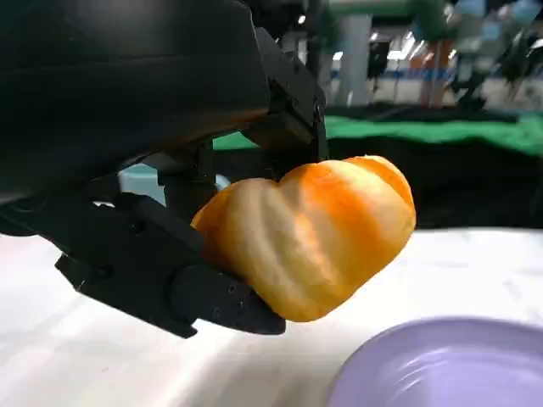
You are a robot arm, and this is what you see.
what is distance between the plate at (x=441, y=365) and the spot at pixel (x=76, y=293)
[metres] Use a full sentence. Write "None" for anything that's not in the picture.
distance from the plate at (x=441, y=365) to the spot at pixel (x=76, y=293) is roughly 0.281 m
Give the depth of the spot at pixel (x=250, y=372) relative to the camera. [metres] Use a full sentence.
The distance between the camera and the spot at pixel (x=250, y=372) comes out to 0.201 m.
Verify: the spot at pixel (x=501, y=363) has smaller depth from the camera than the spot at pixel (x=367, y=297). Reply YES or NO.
YES
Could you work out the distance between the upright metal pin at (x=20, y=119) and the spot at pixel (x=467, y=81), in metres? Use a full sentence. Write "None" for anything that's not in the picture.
None
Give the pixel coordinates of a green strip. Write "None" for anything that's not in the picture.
(x=475, y=131)
